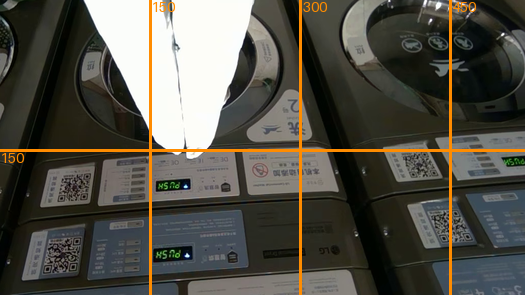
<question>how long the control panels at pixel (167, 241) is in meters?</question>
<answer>0.282 metres.</answer>
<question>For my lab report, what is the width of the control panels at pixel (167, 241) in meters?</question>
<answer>0.103 metres.</answer>
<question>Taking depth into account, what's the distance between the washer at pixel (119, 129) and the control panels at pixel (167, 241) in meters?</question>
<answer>0.289 metres.</answer>
